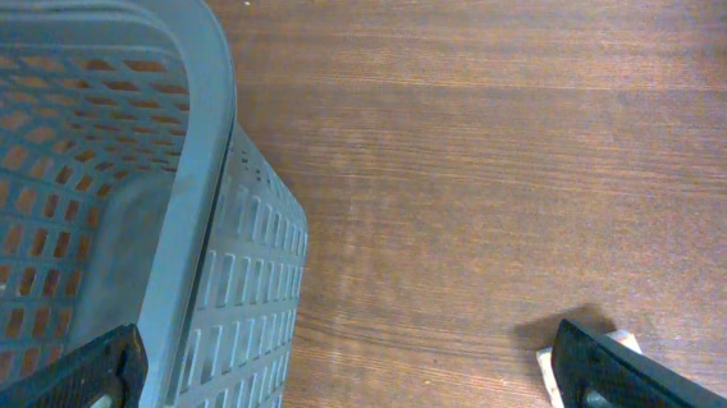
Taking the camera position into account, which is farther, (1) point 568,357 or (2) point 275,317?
(2) point 275,317

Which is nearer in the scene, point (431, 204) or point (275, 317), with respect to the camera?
point (275, 317)

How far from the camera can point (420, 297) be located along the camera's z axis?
15.72 inches

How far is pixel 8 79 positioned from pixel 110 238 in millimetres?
221

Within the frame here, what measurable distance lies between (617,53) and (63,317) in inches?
23.74

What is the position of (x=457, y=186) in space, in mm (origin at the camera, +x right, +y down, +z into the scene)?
(93, -18, 416)

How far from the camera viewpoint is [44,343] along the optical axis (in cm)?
36.9

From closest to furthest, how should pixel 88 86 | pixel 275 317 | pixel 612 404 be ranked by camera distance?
1. pixel 612 404
2. pixel 88 86
3. pixel 275 317

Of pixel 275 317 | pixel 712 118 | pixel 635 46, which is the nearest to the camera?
pixel 275 317

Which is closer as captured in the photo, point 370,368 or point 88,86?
point 88,86

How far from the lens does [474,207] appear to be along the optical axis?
408 mm

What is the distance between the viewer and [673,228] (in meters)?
0.37

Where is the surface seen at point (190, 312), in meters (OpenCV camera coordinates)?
(-0.062, 0.039, 0.147)

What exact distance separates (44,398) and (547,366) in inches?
15.04

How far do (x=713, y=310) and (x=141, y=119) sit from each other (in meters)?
0.49

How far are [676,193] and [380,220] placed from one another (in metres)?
0.27

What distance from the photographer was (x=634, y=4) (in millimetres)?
424

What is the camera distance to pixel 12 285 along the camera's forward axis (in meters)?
0.33

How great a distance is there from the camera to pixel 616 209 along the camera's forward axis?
38.5cm

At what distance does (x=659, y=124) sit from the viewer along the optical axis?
394 millimetres

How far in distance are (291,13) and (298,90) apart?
105 mm

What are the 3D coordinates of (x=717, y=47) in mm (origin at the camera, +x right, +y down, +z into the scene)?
(338, -149, 400)

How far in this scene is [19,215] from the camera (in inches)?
13.03
